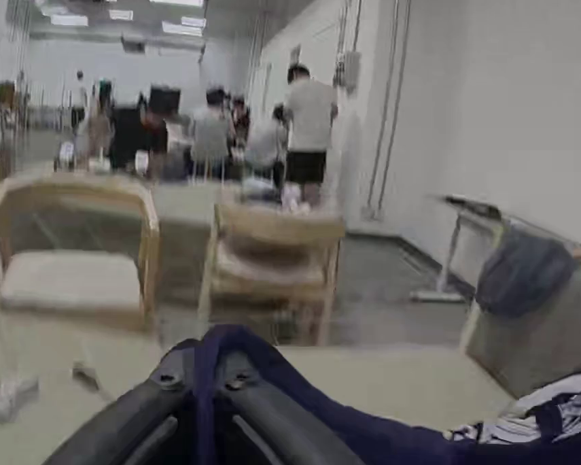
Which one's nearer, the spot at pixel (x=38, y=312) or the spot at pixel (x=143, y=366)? the spot at pixel (x=143, y=366)
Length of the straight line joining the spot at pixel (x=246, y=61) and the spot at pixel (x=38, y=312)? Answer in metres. roughly 6.9 m
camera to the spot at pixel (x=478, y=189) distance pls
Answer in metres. roughly 2.9 m
